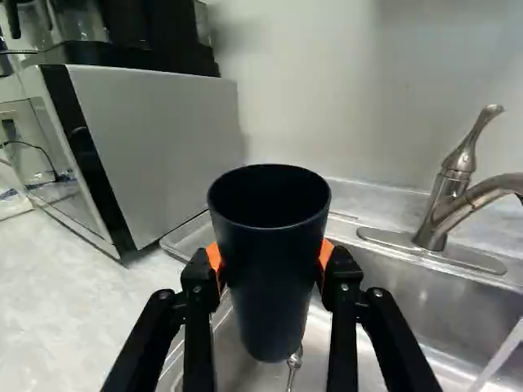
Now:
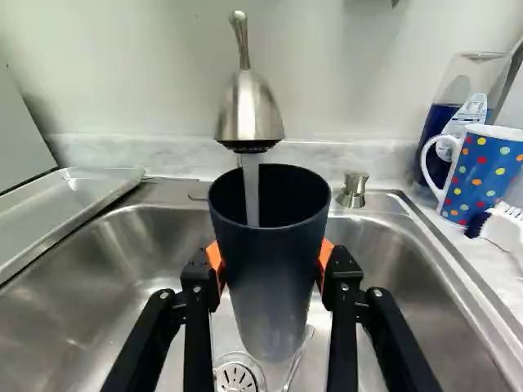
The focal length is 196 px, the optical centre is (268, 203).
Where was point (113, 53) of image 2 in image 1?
[317, 111]
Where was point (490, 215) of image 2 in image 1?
out of view
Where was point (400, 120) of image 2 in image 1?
out of view
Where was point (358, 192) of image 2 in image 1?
out of view
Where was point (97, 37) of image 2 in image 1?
[308, 98]
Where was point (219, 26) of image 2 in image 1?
[427, 96]
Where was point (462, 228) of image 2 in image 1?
out of view
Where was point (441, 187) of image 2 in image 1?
out of view
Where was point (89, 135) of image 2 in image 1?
hidden
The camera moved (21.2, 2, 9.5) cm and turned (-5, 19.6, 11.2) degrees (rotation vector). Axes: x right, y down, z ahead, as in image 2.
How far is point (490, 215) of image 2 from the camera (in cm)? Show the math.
Match in image 1: out of view, so can't triangulate
Estimated depth ≈ 27.3 cm
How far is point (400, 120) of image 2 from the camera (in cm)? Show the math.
Match in image 1: out of view, so can't triangulate
Estimated depth ≈ 37.9 cm
